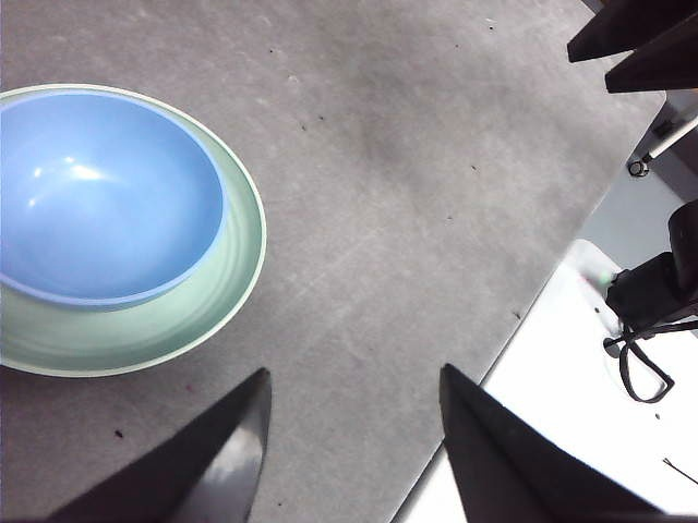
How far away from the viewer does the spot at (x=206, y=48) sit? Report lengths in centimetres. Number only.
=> 42.7
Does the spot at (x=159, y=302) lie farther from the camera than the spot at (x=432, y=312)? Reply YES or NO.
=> NO.
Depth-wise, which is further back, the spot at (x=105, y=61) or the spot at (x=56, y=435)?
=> spot at (x=105, y=61)
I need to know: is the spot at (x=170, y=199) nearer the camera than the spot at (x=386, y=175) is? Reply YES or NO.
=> YES.
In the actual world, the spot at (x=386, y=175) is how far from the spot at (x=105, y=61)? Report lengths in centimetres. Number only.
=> 24.2
